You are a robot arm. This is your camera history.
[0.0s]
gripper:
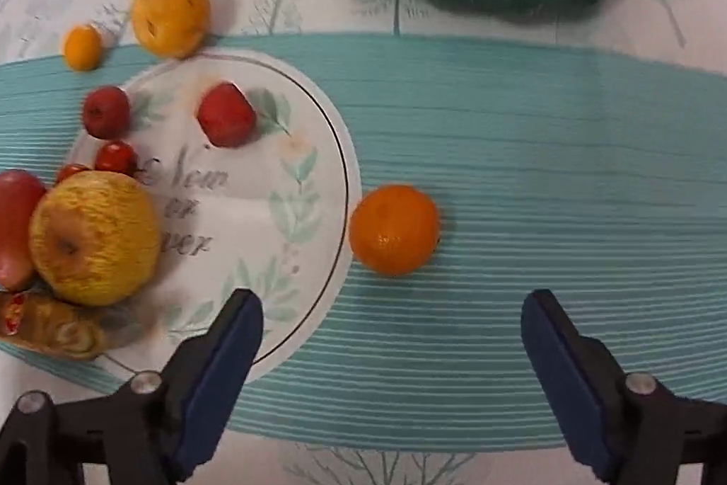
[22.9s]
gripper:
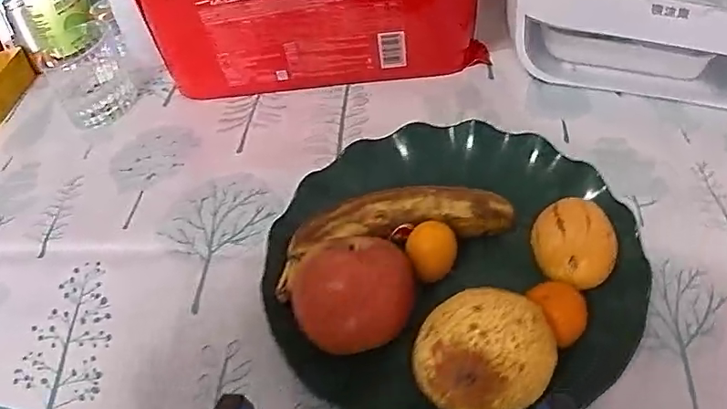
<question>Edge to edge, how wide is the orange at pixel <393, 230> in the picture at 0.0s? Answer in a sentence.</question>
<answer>The physical width of the orange at pixel <393, 230> in the picture at 0.0s comes out to 1.5 inches.</answer>
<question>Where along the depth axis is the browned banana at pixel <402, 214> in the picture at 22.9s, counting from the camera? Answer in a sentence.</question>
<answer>The camera's distance to the browned banana at pixel <402, 214> in the picture at 22.9s comes out to 13.5 inches.</answer>
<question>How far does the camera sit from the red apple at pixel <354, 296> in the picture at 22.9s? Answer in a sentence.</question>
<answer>The red apple at pixel <354, 296> in the picture at 22.9s sits 11.3 inches from the camera.</answer>
